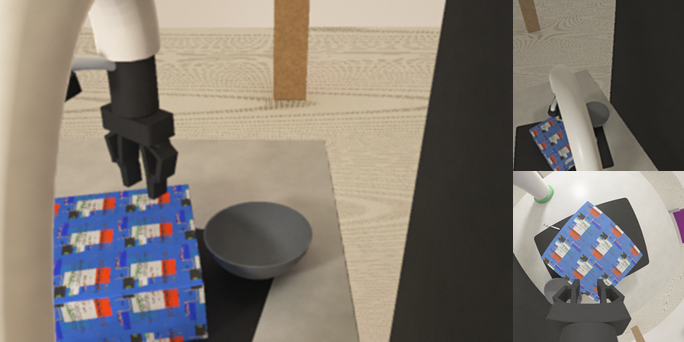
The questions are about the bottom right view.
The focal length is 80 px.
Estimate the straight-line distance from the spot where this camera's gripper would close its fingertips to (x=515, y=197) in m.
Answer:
2.252

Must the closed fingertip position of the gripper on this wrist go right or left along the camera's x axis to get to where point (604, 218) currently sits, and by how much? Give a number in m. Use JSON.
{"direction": "right", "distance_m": 0.037}

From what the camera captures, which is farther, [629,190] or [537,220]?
[629,190]

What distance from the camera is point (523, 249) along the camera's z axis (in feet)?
0.841

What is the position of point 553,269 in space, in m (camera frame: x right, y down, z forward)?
(-0.123, 0.036, 0.205)

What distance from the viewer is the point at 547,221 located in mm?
255

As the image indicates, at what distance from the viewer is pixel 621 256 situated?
0.222 meters

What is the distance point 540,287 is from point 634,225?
48.9 centimetres

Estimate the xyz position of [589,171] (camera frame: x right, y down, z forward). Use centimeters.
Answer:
(-2.5, -37.8, 22.9)

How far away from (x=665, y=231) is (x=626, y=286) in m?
0.347

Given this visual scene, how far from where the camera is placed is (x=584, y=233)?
7.83 inches

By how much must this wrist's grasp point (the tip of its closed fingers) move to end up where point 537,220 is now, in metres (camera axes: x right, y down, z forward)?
(-0.220, -0.203, 0.079)

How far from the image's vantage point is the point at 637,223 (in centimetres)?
29.9

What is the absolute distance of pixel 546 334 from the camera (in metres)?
0.271

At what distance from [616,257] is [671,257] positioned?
407mm

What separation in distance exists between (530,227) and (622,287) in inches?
18.73

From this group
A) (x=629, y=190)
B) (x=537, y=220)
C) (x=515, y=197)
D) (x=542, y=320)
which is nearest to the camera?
(x=537, y=220)

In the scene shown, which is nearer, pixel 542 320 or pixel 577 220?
pixel 577 220

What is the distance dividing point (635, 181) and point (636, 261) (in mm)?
384

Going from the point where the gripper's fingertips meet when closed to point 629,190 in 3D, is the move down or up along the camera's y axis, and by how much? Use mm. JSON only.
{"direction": "up", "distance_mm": 344}

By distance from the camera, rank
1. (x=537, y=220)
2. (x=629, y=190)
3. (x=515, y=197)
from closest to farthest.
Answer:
(x=537, y=220), (x=629, y=190), (x=515, y=197)

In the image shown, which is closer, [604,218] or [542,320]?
[604,218]

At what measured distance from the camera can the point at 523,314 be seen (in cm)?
24.1

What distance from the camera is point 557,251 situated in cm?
19.8

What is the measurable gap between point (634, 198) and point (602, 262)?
0.310 m

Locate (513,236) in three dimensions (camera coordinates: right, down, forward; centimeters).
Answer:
(-39.9, -9.8, 23.4)

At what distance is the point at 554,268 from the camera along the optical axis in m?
0.204
